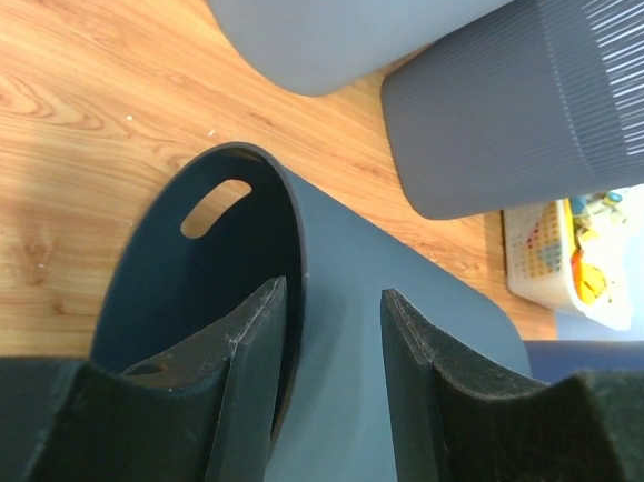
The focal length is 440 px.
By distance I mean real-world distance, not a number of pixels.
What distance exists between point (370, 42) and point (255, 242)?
7.94 inches

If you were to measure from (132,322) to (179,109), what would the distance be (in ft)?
0.564

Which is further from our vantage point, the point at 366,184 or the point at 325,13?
the point at 366,184

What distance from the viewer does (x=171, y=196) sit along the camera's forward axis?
9.73 inches

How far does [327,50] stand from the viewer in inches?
14.35

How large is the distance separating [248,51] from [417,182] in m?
0.234

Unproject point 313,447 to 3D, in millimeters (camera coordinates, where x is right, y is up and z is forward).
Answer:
(-3, -69, 145)

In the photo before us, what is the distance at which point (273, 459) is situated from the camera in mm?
136

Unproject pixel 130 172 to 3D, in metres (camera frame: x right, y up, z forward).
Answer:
(-0.133, 0.047, 0.304)

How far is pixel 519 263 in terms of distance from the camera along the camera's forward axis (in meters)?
0.637

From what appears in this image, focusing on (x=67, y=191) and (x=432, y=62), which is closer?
(x=67, y=191)

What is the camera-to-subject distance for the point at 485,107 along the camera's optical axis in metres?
0.423

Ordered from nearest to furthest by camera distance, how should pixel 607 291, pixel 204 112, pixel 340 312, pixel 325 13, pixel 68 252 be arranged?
1. pixel 340 312
2. pixel 68 252
3. pixel 325 13
4. pixel 204 112
5. pixel 607 291

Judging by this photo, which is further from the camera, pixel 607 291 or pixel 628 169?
pixel 607 291

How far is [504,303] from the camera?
63.8 cm

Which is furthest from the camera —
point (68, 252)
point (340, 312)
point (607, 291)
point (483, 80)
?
point (607, 291)

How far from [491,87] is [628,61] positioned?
11.6 cm

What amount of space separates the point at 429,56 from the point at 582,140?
0.192m

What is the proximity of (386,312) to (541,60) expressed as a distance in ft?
1.166

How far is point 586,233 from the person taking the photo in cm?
60.0

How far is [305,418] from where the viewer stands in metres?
0.143

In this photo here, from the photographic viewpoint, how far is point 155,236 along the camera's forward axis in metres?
0.259

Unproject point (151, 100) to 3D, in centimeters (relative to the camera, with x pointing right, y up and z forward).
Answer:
(-12.7, 10.5, 32.5)
